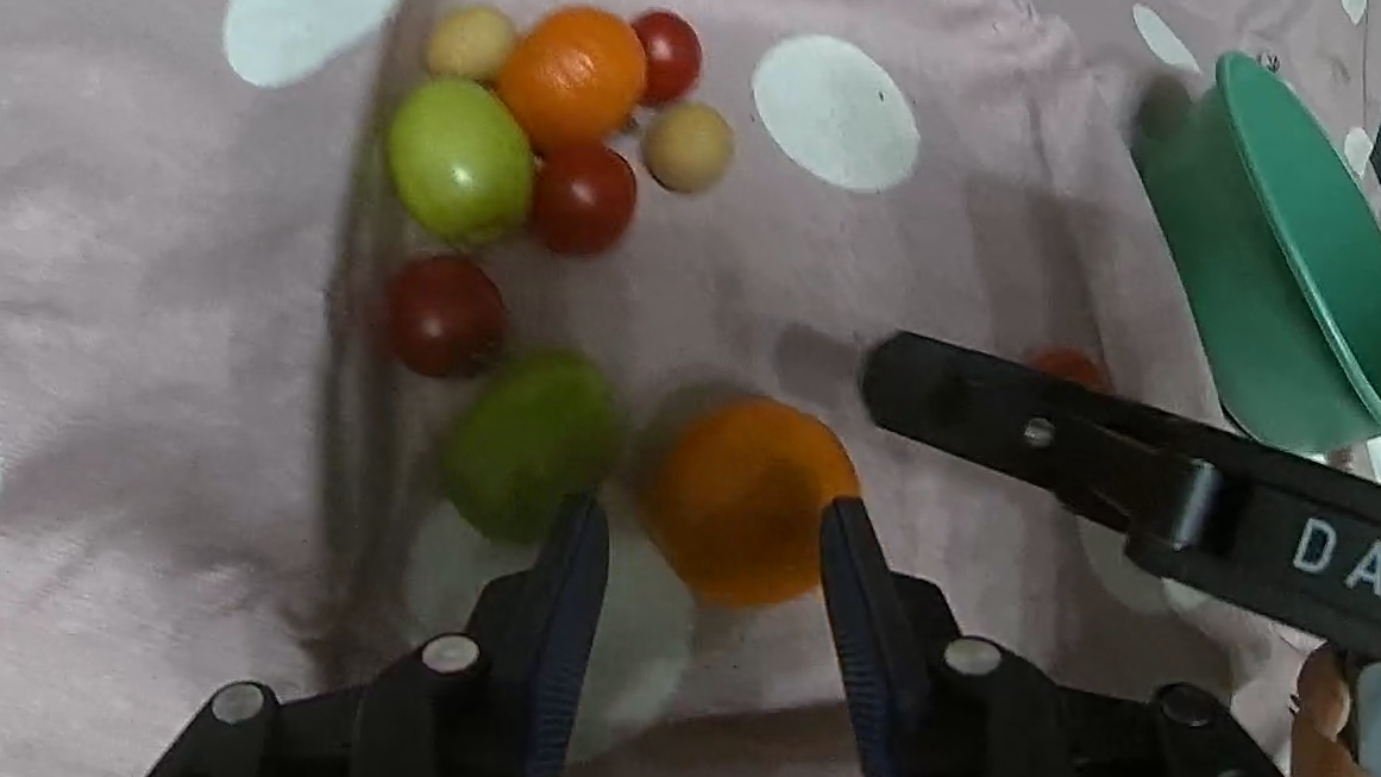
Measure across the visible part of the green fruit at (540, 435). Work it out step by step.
Actual size ≈ 4.2 cm
Endpoints: (457, 513), (603, 376)
Size in pixels = √((603 - 457)² + (513 - 376)²) = 200 px
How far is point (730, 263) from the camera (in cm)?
20.8
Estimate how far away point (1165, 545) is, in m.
0.069
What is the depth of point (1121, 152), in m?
0.266
